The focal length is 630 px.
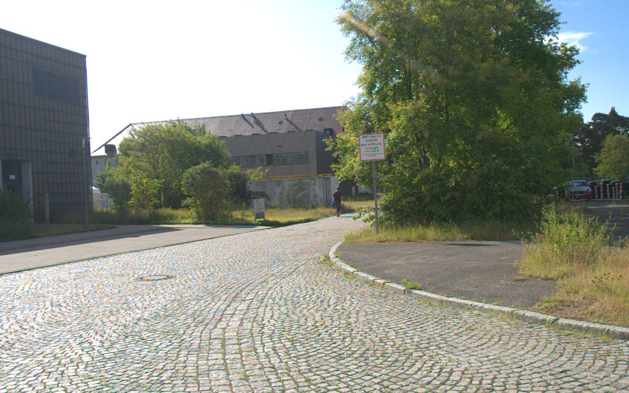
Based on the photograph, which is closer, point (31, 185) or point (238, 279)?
point (238, 279)

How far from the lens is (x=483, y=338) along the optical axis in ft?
21.3

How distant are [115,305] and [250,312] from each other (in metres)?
2.32

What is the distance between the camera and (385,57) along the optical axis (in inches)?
785

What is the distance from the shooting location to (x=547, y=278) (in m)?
9.34

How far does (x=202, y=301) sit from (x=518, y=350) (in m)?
5.19

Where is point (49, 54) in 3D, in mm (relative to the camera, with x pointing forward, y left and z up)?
(37343, 15416, 7870)

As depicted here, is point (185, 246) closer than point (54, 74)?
Yes

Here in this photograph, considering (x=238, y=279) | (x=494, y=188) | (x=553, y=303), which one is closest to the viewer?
(x=553, y=303)

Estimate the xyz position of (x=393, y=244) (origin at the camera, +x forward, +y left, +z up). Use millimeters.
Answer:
(16158, -2030, -1179)

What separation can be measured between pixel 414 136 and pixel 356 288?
11368mm

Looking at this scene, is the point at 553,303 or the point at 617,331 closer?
the point at 617,331

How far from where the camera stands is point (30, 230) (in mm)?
25275

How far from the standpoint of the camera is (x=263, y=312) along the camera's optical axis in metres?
8.54

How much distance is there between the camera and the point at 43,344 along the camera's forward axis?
725 cm

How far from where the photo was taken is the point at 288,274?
12357 millimetres

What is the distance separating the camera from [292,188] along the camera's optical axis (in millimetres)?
47240

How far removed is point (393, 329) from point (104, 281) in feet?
24.1

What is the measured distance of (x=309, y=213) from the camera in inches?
1505

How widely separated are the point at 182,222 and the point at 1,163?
32.3 feet

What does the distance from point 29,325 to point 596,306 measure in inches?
273

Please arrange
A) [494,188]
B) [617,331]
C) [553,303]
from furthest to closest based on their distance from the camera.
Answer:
[494,188] → [553,303] → [617,331]

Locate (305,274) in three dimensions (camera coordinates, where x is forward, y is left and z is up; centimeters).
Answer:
(1214, 17, -143)
